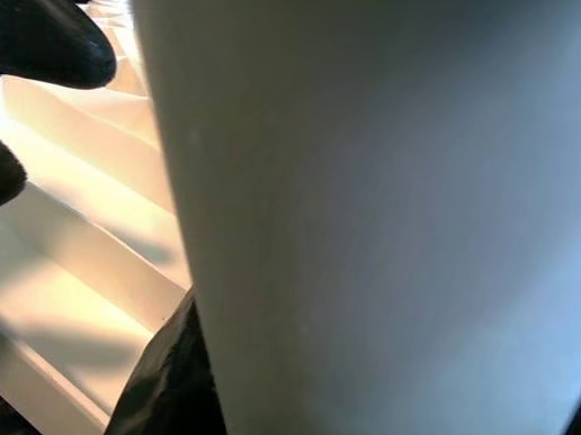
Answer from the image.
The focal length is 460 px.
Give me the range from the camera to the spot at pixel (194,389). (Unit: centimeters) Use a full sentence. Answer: The depth of the spot at pixel (194,389) is 6.3 cm.
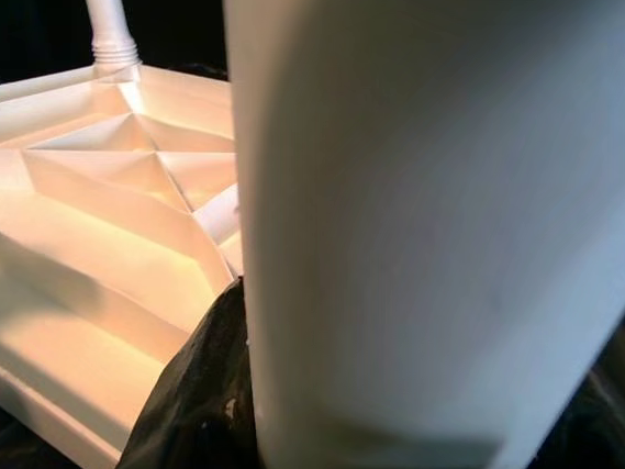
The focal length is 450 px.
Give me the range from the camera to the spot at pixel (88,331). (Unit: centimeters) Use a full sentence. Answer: The depth of the spot at pixel (88,331) is 19.1 cm.
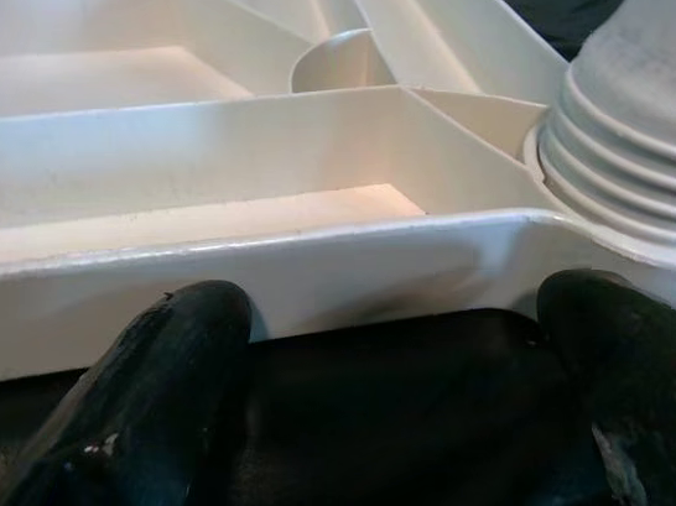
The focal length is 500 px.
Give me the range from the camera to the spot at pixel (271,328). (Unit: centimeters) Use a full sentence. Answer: The depth of the spot at pixel (271,328) is 10.8 cm.
